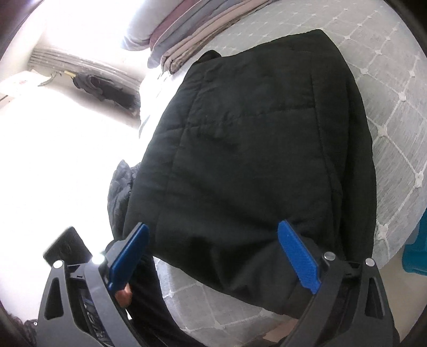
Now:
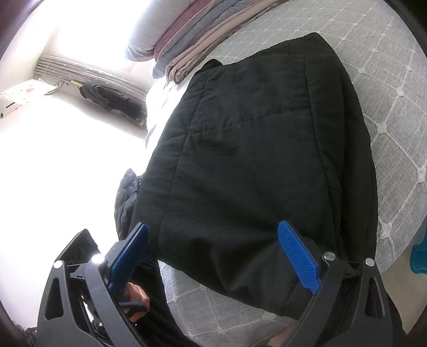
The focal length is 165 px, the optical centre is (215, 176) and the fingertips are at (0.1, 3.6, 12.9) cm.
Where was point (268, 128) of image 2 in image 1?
[272, 126]
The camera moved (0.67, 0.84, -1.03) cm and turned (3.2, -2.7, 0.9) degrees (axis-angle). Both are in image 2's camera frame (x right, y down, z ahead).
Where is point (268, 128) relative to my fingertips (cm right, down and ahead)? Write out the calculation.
Same point in image 1: (272, 126)
Lens distortion: small
Corrected for the turn = (272, 126) rotated by (-3.2, 2.7, -0.9) degrees = (279, 134)
Shift in x = 279 − 268 = 11 px
Pixels from centre = 279 − 215 = 64 px
Depth = (focal length × move right − pixels from centre × move ahead) / shift = (165 × 0.67 − 64 × (-1.03)) / 11 = (110.55 − (-65.92)) / 11 = 176.47 / 11 = 16.0 cm
Right of the camera ≈ 5.6 cm
Down from the camera ≈ -5.0 cm
Offset = (right, down, depth) − fingertips = (5.6, -5.0, 16.0) − (0.1, 3.6, 12.9) = (5.5, -8.6, 3.1) cm
Would closing now pinch that exact spot? no
